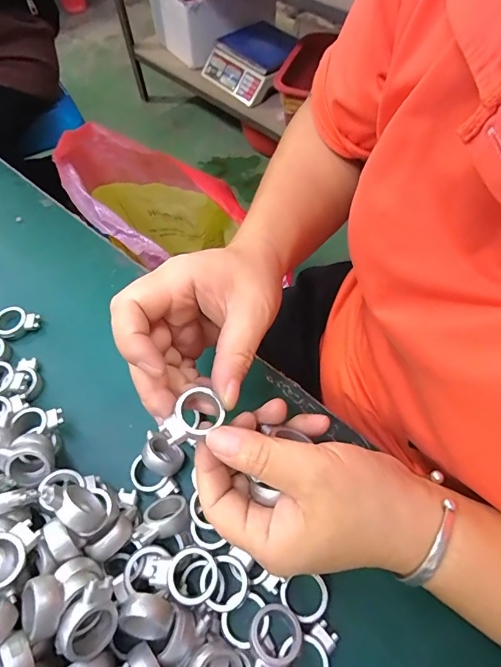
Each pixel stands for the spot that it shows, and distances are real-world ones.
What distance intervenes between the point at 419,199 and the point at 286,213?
0.318ft

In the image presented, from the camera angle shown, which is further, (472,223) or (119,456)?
(119,456)

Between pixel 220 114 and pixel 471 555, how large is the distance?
1.568 metres

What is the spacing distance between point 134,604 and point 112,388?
0.489 feet

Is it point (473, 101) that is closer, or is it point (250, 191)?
point (473, 101)

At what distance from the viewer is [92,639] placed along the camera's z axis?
0.197 meters

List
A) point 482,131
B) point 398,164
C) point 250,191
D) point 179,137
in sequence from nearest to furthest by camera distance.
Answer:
1. point 482,131
2. point 398,164
3. point 250,191
4. point 179,137

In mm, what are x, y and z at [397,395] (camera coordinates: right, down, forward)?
(99, 42, 276)

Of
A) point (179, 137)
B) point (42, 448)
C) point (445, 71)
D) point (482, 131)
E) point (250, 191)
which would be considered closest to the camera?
point (482, 131)

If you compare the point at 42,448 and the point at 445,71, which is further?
the point at 42,448

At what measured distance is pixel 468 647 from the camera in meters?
0.214

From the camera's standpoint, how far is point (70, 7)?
1856 mm

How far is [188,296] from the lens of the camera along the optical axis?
0.715 feet

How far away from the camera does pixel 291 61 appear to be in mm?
1151

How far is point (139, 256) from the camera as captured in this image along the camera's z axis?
1.807 feet

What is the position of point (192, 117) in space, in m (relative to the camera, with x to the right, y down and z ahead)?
(-0.235, -0.878, 1.672)

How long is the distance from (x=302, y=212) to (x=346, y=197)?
0.185ft

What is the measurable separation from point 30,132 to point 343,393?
0.922 metres

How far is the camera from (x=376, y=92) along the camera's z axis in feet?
0.810

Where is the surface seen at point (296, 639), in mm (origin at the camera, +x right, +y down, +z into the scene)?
(23, 154, 207)

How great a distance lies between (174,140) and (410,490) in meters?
1.751

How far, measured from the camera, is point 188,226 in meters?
0.730

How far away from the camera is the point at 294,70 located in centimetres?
115.3
